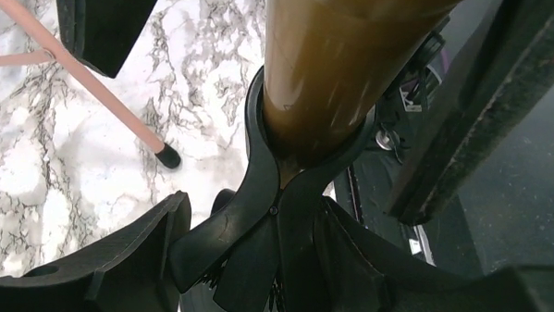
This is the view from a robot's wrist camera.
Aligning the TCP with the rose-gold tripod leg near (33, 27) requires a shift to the left.
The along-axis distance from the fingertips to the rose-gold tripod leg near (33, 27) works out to 174 mm.
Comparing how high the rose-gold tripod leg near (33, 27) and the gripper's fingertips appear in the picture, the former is higher.
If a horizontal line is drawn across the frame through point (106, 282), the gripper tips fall above it.
